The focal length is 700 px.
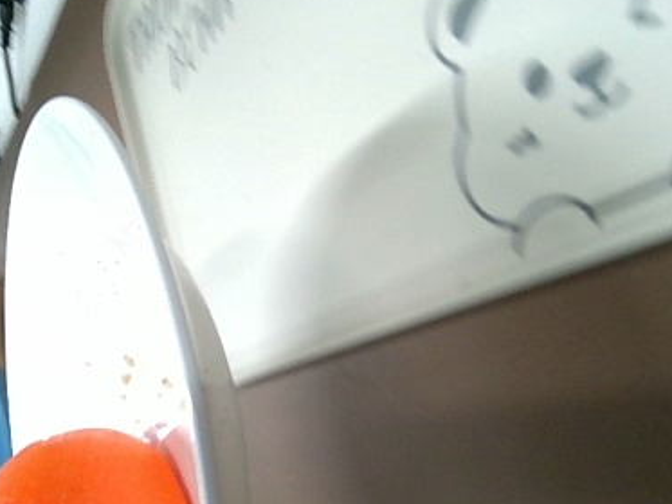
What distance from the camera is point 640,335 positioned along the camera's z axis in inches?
8.35

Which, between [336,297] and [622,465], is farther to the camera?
[336,297]

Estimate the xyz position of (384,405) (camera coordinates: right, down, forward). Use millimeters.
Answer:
(21, 68, 304)

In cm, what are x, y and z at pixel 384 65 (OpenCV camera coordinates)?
(1.8, -7.2, 28.2)

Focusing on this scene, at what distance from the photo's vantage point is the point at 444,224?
0.265m

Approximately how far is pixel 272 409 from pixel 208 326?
0.710 ft

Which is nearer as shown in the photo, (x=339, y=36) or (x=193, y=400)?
(x=193, y=400)

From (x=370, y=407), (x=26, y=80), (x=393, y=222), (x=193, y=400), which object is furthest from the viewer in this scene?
(x=26, y=80)

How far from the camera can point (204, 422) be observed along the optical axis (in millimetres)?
141

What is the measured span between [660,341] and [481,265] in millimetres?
65

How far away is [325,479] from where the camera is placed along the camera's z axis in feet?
1.127

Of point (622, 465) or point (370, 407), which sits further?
point (370, 407)

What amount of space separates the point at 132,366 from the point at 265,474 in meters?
0.184

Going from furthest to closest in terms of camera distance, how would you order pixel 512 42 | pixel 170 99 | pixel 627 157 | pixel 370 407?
pixel 170 99 → pixel 370 407 → pixel 512 42 → pixel 627 157

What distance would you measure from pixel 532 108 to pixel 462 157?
3.2 cm

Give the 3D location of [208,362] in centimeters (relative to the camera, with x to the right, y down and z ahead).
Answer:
(-2.9, 2.5, 15.6)

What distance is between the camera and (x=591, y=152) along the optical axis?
0.216m

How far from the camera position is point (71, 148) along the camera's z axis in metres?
0.222

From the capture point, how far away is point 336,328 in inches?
12.61

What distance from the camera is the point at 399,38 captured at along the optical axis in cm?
27.5

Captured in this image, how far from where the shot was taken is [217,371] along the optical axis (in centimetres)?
16.0

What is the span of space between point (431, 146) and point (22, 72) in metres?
0.577

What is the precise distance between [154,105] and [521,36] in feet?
0.918
